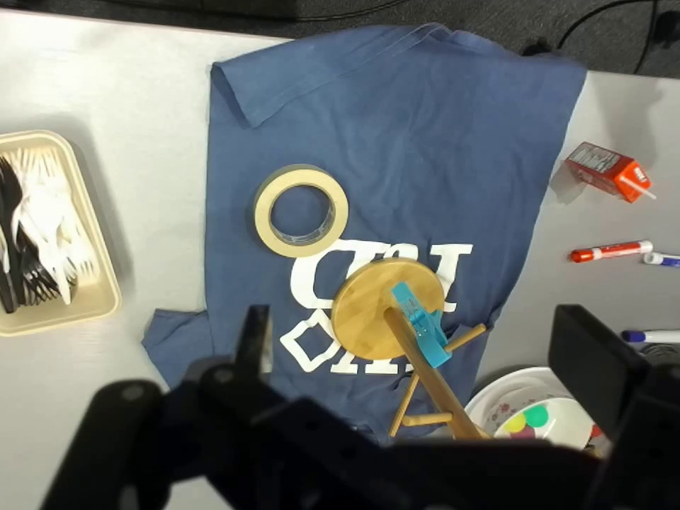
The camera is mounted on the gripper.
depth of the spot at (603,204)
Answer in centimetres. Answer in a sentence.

The spot at (603,204) lies at roughly 74.2 centimetres from the camera.

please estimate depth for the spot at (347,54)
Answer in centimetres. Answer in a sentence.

Measured from the camera, the spot at (347,54) is 58.2 centimetres away.

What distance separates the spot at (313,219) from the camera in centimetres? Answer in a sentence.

The z-distance from the camera to the spot at (313,219) is 65.1 centimetres.

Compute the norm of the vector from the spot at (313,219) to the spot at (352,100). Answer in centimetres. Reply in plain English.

Straight-line distance, the spot at (313,219) to the spot at (352,100): 15.0 centimetres.

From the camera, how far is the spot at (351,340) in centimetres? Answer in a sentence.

The spot at (351,340) sits 73.0 centimetres from the camera.

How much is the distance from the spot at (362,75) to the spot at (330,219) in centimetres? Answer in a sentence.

The straight-line distance between the spot at (362,75) and the spot at (330,219) is 17.3 centimetres.

